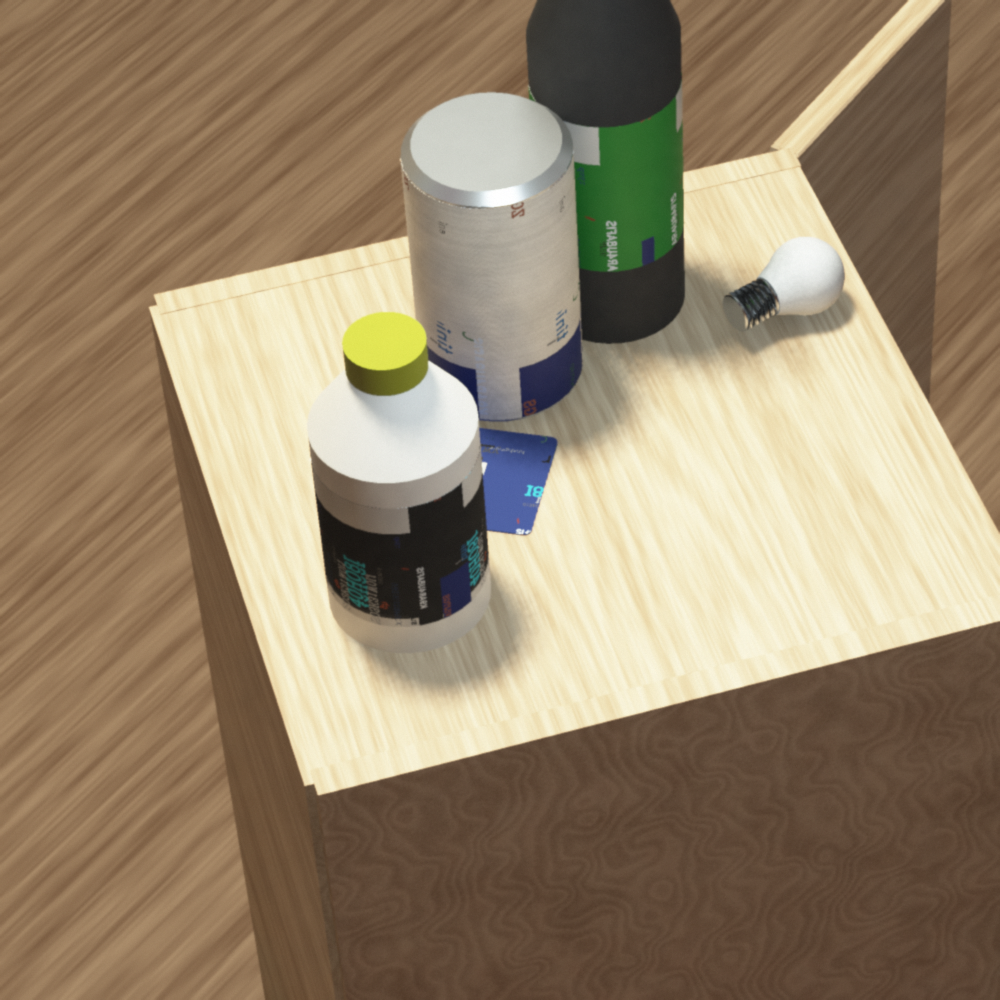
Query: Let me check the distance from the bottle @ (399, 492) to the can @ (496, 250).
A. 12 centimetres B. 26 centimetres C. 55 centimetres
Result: A
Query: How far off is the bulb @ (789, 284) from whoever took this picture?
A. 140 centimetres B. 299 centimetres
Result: A
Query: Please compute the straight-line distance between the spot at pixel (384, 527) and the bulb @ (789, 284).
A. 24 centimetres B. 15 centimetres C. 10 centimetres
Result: A
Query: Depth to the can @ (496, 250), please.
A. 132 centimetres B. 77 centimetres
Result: A
